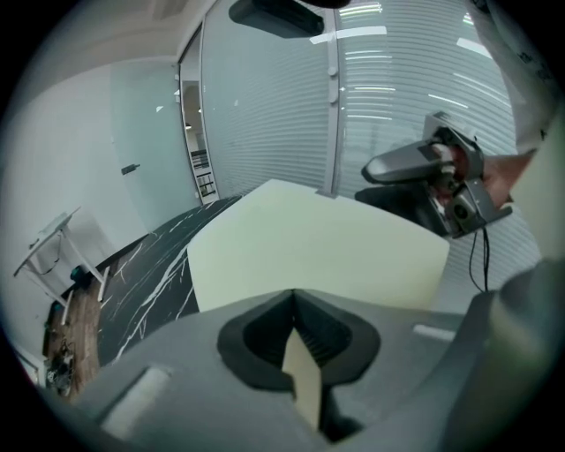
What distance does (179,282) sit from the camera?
0.226 meters

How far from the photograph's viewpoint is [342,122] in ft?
1.205

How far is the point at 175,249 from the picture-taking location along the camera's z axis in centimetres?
31.0

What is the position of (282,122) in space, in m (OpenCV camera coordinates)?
(-0.026, -0.442, 0.498)

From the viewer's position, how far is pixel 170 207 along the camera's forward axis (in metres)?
1.500

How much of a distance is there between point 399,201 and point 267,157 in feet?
2.106

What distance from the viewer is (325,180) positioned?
497 mm

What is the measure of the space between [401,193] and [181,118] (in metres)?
2.284

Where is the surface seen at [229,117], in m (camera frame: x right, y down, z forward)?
(-0.359, -0.658, 0.661)

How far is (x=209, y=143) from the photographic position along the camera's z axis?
0.927m

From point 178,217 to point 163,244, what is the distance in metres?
0.175

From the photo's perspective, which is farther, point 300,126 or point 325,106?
point 300,126

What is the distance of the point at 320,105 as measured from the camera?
375 mm

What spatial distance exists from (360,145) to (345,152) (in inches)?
2.24

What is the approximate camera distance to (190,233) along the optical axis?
37.3 centimetres

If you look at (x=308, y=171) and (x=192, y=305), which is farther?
(x=308, y=171)
